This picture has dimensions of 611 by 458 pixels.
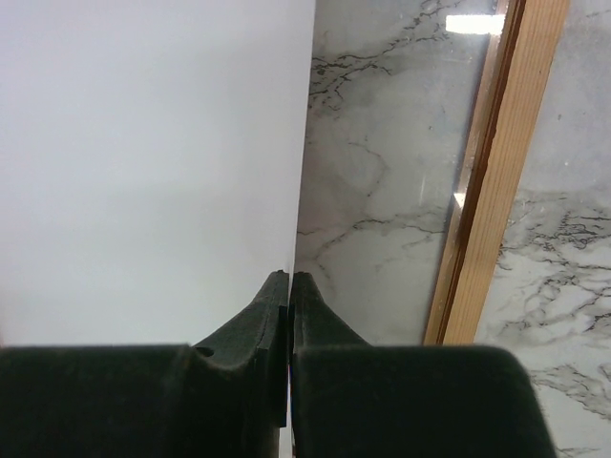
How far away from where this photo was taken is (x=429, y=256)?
0.194 metres

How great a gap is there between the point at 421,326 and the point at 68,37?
0.776 feet

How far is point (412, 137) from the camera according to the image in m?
0.173

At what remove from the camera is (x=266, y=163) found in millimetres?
188

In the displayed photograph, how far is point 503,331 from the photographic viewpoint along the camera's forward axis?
20.2 centimetres

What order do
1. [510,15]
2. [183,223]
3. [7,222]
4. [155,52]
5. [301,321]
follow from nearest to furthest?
[301,321] < [510,15] < [155,52] < [183,223] < [7,222]

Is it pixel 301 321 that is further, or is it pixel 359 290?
pixel 359 290

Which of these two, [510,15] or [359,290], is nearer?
[510,15]

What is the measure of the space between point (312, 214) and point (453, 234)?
0.237 feet

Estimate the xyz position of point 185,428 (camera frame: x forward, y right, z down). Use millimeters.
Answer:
(33, -11, 18)

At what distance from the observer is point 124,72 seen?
181 millimetres

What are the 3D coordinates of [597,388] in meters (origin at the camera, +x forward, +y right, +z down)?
(0.204, 0.159, 0.087)

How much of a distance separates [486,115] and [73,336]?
29.7 centimetres

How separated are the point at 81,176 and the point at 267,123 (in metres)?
0.115

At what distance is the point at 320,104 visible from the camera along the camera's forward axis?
0.176 meters

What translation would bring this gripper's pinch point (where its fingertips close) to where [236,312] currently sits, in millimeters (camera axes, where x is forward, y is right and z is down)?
(82, -38, 31)

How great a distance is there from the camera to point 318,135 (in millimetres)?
182

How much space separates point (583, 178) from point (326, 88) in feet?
0.400

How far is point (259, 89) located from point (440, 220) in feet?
0.354

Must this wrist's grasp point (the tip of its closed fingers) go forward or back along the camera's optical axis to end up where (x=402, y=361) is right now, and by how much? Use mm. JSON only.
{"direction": "back", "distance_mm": 116}

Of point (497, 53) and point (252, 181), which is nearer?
point (497, 53)

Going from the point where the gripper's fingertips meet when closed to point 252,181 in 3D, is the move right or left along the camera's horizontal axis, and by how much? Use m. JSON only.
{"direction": "left", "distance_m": 0.022}

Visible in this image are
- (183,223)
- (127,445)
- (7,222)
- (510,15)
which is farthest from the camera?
(7,222)

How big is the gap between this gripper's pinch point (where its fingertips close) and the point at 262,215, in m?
0.061

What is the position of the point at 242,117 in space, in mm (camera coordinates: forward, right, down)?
(180, -31, -54)

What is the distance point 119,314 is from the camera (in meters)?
0.249

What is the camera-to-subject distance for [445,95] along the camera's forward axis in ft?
0.535
